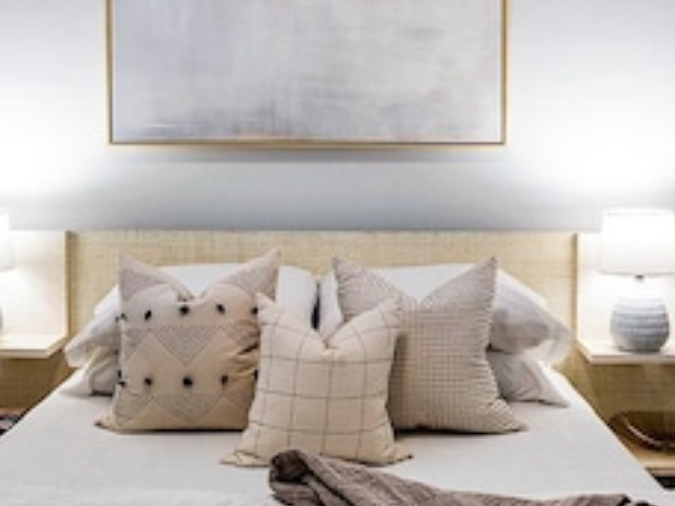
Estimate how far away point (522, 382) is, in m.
2.932
